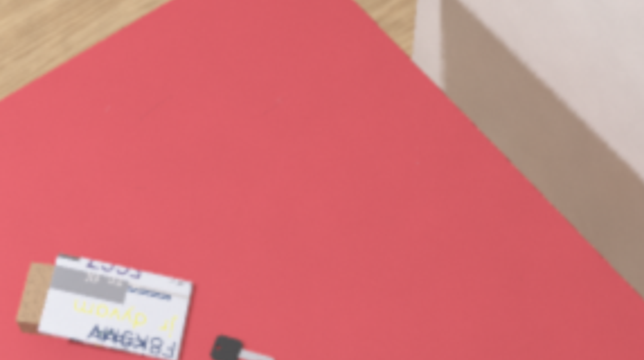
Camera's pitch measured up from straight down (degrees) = 30
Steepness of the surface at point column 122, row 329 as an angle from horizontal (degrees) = 13
